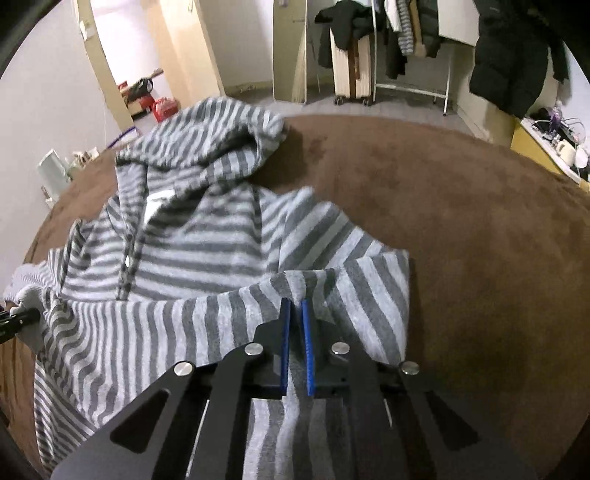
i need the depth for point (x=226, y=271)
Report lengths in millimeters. 167 mm
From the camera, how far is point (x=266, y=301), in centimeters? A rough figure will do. 14 cm
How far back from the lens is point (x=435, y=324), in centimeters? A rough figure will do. 14 cm
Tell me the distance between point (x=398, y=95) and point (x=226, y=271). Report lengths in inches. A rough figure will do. 77 in
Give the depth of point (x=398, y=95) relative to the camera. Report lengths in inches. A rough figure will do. 55 in
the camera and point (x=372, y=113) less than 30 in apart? No
